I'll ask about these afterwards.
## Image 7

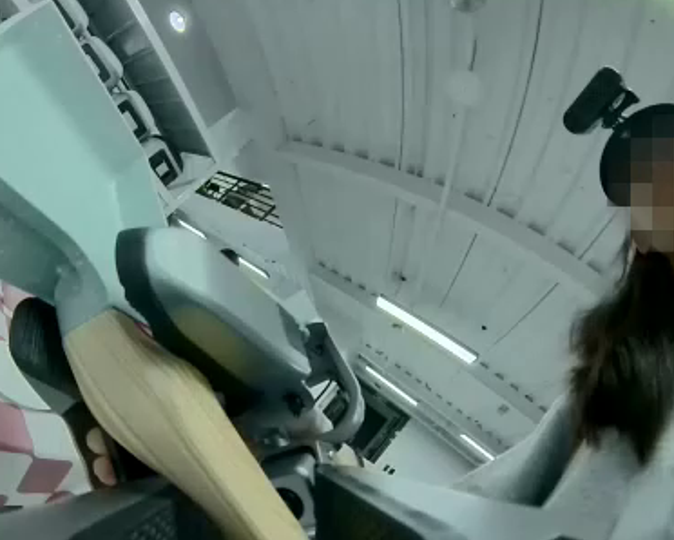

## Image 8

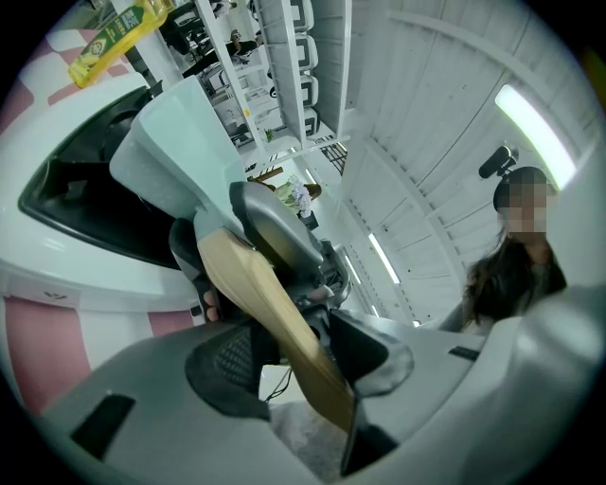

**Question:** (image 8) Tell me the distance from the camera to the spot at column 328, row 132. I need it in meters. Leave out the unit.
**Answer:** 1.47

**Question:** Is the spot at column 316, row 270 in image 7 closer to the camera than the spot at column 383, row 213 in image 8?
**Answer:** No.

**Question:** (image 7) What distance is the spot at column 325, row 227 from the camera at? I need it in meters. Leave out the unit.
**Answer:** 3.52

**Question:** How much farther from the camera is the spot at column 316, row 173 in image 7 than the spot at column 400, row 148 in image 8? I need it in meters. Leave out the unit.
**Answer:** 1.22

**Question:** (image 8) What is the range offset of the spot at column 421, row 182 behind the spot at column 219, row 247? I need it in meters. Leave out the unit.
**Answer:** 1.52

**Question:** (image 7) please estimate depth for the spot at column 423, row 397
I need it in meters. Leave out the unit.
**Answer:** 4.60

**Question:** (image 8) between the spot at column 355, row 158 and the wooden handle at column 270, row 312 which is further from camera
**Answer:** spot at column 355, row 158

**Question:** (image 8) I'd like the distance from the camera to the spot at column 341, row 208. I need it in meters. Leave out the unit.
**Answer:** 4.44

